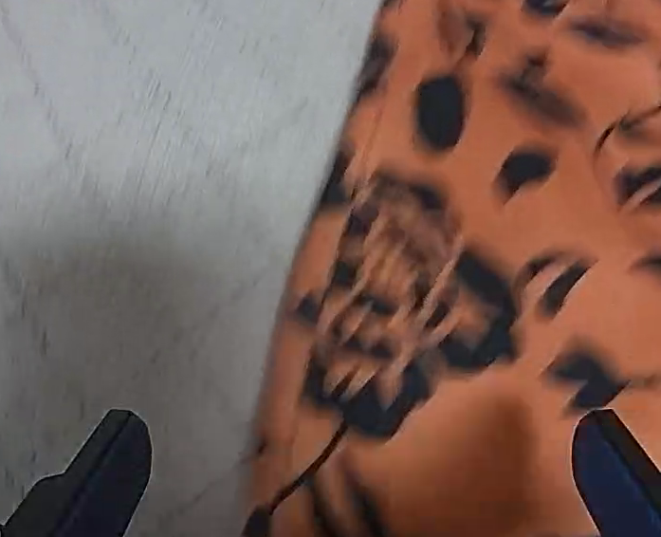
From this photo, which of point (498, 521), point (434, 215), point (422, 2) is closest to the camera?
point (498, 521)

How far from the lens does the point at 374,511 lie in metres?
0.134

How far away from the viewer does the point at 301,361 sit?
0.153 meters

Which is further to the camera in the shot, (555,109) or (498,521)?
(555,109)

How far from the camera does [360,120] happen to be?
0.176 m

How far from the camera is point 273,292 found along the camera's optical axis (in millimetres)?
169

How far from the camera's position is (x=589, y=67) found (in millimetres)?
177

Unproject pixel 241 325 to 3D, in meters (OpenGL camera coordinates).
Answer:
(-0.026, -0.017, -0.167)

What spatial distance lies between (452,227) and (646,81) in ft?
0.312

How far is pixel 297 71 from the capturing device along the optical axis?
0.190 metres

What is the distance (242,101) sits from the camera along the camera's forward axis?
186 millimetres

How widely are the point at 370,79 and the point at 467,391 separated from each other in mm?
103

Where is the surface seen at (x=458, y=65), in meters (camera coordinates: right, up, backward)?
(0.041, 0.066, -0.179)

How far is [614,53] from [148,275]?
0.570 feet

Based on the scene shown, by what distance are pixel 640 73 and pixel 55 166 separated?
20.4 cm

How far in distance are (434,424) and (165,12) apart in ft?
0.577

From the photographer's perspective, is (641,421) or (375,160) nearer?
(641,421)

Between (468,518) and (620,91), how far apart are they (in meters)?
0.143

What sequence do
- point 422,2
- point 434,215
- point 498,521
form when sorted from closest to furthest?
1. point 498,521
2. point 434,215
3. point 422,2

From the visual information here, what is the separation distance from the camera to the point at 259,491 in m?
0.142

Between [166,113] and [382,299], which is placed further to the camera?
[166,113]

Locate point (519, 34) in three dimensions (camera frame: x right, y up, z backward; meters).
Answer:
(0.065, 0.081, -0.183)

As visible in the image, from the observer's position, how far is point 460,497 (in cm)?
13.3
